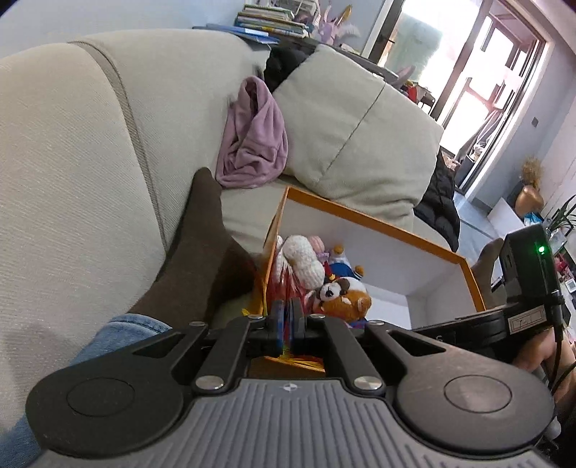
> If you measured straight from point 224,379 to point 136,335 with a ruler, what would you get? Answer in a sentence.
The 3D distance between point 224,379 and point 136,335 comes to 16.1 centimetres.
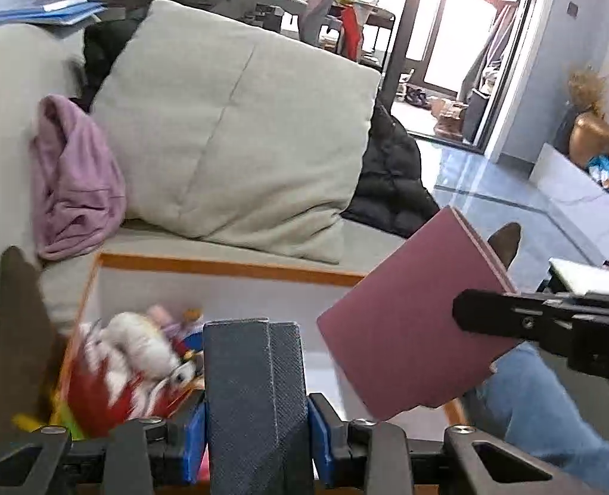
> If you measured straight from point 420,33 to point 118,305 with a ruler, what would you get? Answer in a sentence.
The 3D distance between point 420,33 and point 118,305 comes to 380.1 centimetres.
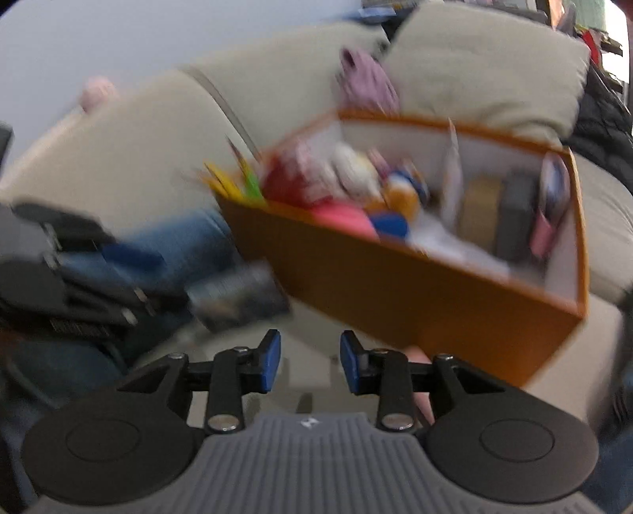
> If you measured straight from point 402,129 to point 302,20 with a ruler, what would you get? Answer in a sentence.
The 3D distance between point 402,129 and point 302,20 comes to 73.2 centimetres.
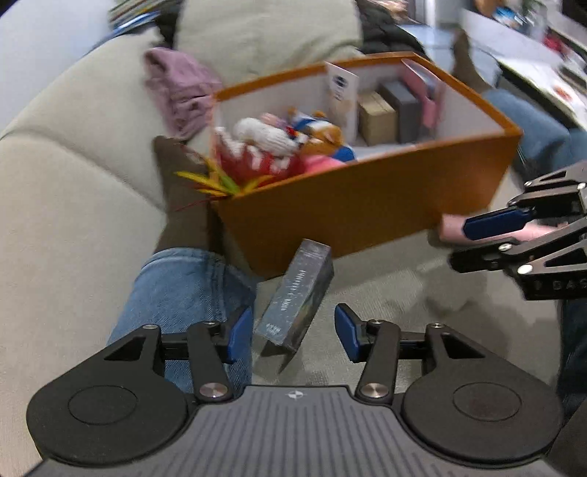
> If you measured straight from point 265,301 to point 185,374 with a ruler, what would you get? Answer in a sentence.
The 3D distance between point 265,301 and point 185,374 comes to 13.0 centimetres.
